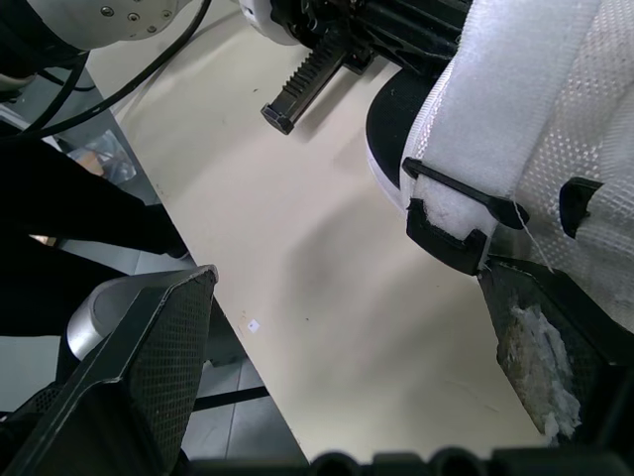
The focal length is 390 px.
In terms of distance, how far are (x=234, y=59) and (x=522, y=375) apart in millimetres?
235

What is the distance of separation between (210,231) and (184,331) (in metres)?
0.126

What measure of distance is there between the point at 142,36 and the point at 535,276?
23.2 centimetres

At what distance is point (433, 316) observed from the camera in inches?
5.43

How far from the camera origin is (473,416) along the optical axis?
12.2 cm

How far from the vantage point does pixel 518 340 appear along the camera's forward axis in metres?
0.079

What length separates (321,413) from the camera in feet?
0.472

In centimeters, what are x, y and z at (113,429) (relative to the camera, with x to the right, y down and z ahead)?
(-3.3, 3.1, 6.1)

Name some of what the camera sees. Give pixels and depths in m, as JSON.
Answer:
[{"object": "straps", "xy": [536, 89], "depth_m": 0.071}]

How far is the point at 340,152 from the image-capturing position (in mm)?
182

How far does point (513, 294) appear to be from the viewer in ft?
0.266

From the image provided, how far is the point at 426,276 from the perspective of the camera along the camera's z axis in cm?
14.3

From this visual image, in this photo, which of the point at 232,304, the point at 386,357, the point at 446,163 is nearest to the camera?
the point at 446,163

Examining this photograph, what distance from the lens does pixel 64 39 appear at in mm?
196

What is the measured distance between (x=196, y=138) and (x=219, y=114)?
0.065 feet

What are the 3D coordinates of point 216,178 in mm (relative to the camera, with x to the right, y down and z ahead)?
(-57, -32, 213)

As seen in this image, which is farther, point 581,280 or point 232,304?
point 232,304

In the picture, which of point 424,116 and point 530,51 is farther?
point 424,116
